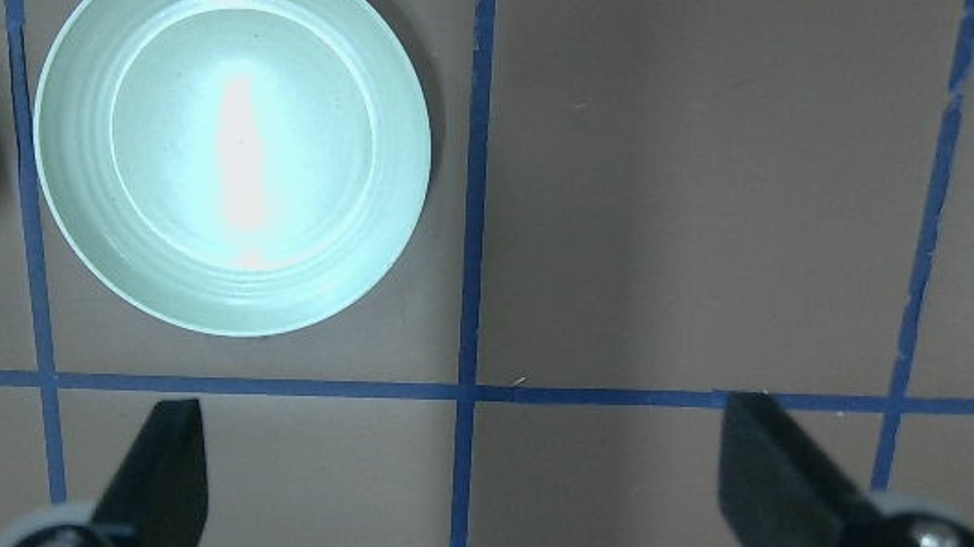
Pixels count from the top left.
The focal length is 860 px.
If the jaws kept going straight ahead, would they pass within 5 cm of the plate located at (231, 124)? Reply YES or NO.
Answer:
NO
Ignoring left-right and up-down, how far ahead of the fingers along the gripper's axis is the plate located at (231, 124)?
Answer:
It's 29.1 cm.
